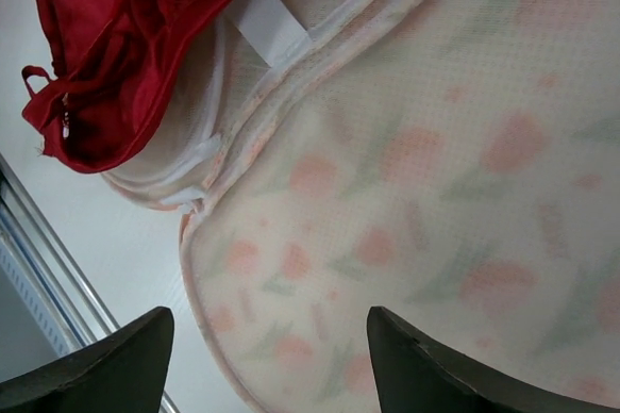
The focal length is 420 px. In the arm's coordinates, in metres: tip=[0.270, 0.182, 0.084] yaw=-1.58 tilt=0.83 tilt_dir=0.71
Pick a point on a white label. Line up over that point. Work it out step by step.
White label: pixel (269, 27)
Where the gripper would land: (358, 265)
Gap right in the picture ≈ -0.038 m
Gap up in the picture ≈ 0.107 m
Picture right, in the arm's axes = (cos(yaw), sin(yaw)) = (cos(-1.58), sin(-1.58)) = (-0.009, -1.000)
Picture up, in the arm's axes = (-sin(yaw), cos(yaw)) = (1.000, -0.009)
Move = gap right × picture right + gap up × picture up = -0.038 × (-0.009, -1.000) + 0.107 × (1.000, -0.009) = (0.107, 0.037) m
Goal = tip + move = (0.270, 0.182) + (0.107, 0.037) = (0.377, 0.219) m
Length of the move = √(0.107² + 0.037²) = 0.113 m
Lined up to begin with (within 0.02 m)? 0.113 ≥ 0.02, so no
